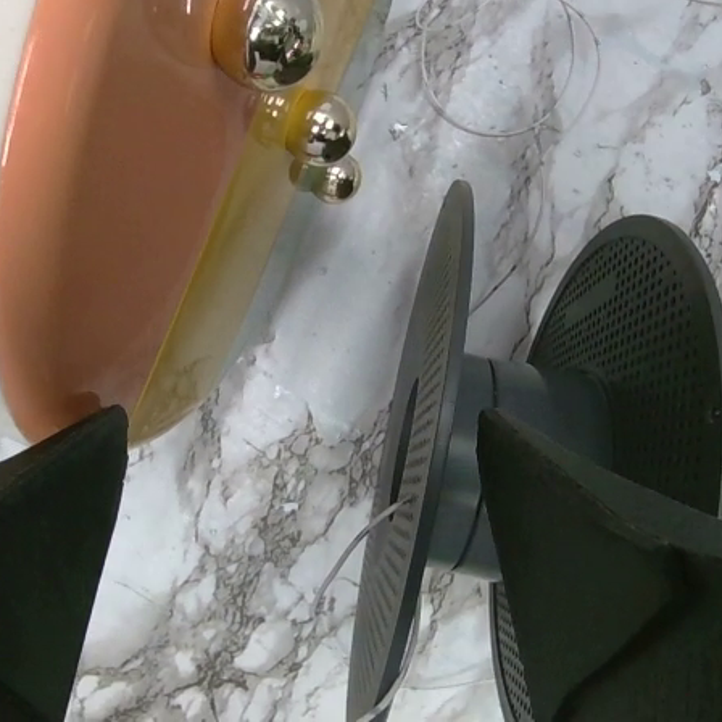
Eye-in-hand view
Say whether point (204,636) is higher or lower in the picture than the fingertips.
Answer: In the picture, point (204,636) appears lower than the fingertips.
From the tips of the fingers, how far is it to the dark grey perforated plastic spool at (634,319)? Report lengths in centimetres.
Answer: It's 11.5cm.
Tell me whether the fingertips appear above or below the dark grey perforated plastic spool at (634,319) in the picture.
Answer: The fingertips appear below the dark grey perforated plastic spool at (634,319) in the picture.
